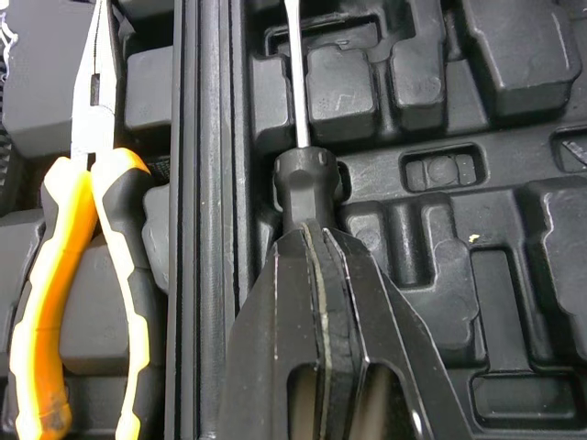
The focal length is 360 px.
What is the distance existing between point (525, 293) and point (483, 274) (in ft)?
0.037

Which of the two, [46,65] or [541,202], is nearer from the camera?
[541,202]

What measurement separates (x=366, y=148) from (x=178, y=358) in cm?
8.6

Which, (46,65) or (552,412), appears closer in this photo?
(552,412)

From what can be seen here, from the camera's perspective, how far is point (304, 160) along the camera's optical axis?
10.9 centimetres

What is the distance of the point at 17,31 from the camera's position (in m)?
0.154

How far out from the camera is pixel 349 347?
0.059 metres

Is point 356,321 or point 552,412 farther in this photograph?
point 552,412

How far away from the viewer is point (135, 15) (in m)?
0.138

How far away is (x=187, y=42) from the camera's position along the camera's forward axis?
0.121m

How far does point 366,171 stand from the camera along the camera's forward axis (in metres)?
0.117

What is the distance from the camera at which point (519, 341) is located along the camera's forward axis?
9.7 centimetres

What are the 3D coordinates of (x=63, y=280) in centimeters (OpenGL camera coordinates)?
(-7.8, -2.1, -12.2)

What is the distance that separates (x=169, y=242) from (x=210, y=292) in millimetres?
20

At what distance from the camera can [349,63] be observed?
0.115 meters

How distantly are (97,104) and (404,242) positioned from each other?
115 mm

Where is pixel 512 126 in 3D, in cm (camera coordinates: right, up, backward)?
(6.7, 2.8, -10.9)

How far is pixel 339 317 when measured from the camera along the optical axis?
0.206ft

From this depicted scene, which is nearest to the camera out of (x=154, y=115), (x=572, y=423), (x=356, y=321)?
(x=356, y=321)

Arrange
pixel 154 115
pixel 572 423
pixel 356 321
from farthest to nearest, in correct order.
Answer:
pixel 154 115, pixel 572 423, pixel 356 321

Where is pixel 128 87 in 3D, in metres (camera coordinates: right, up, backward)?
(-0.059, 0.047, -0.129)

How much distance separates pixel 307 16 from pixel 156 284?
4.25 inches

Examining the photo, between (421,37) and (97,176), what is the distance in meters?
0.114
